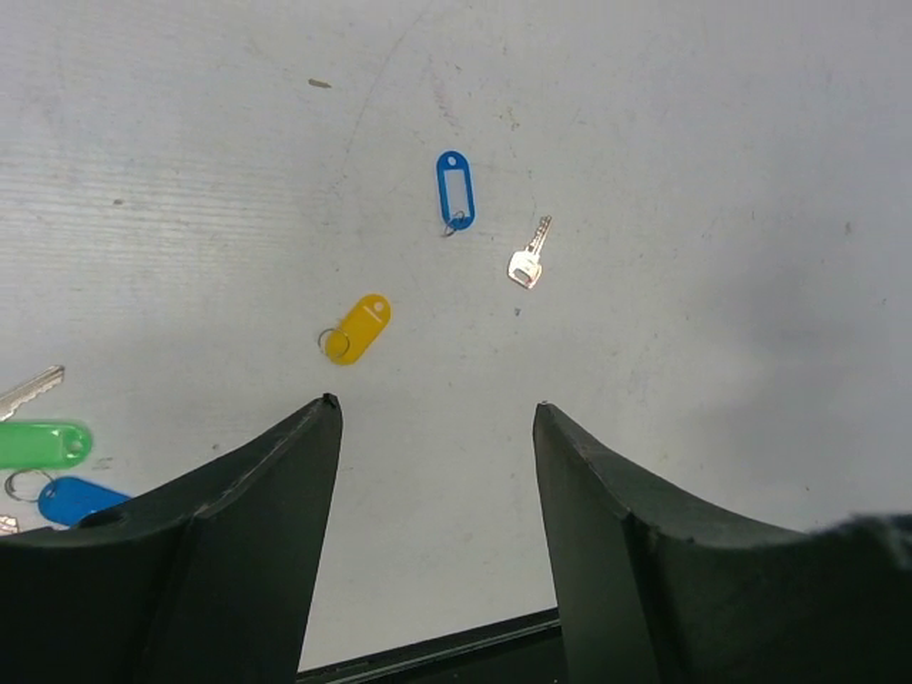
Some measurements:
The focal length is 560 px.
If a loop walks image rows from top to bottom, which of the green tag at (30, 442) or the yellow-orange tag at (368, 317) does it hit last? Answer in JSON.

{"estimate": "the green tag"}

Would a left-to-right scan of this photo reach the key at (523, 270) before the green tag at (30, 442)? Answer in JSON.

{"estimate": "no"}

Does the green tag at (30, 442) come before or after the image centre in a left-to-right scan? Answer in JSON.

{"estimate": "before"}

